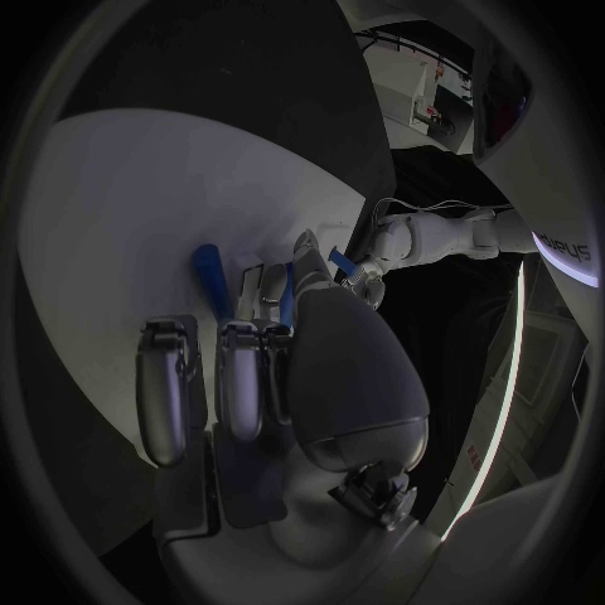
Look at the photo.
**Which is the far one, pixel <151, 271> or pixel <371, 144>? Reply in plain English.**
Pixel <371, 144> lies farther out.

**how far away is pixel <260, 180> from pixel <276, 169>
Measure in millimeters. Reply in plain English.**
That's roughly 16 mm.

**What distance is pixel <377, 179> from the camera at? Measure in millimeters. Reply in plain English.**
Roughly 329 mm.

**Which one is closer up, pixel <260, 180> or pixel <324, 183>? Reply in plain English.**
Pixel <260, 180> sits closer.

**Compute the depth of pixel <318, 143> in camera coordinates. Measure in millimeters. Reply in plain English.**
Around 128 mm.

